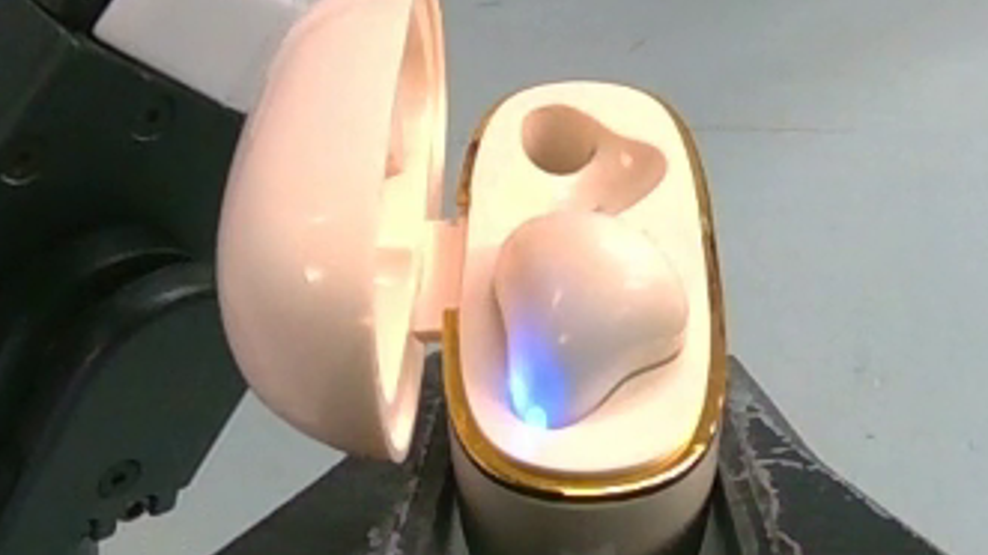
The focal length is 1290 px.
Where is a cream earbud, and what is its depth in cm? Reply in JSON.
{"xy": [586, 281], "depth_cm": 9.9}
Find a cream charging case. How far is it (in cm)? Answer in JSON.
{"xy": [350, 276], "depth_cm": 9.1}
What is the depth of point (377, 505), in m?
0.099
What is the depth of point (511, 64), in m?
0.490
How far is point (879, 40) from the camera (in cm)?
48.4
